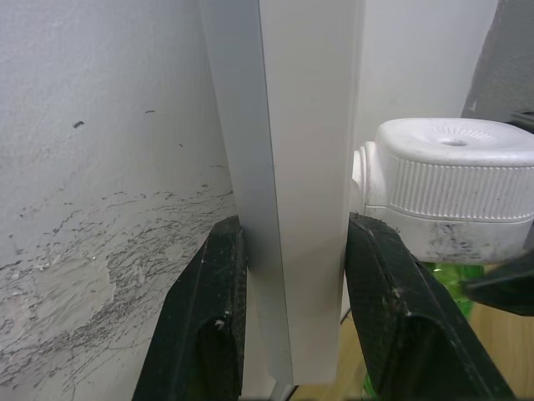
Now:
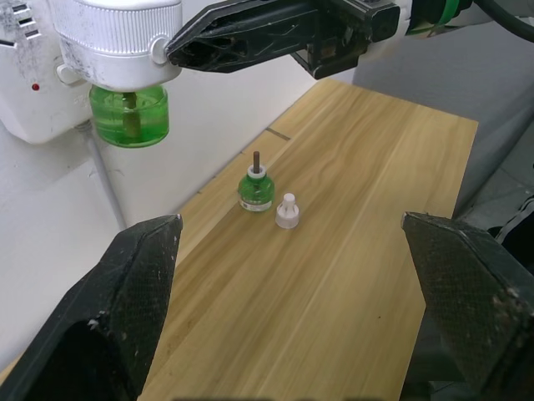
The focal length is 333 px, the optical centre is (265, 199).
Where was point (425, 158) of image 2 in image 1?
out of view
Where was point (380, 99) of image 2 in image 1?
hidden
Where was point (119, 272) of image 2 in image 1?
on the gripper
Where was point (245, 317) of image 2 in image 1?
out of view
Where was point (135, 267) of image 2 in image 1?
on the gripper
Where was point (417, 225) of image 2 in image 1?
on the gripper
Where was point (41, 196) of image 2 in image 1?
out of view
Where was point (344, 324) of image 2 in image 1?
out of view
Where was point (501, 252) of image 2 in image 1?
on the gripper
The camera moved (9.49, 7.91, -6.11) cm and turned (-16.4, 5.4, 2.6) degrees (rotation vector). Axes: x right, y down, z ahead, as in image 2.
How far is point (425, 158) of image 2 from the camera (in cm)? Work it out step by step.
Match in image 1: out of view, so can't triangulate
Depth ≈ 48.8 cm
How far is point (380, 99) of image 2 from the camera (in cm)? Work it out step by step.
Match in image 1: hidden, so can't triangulate
Depth ≈ 62.1 cm
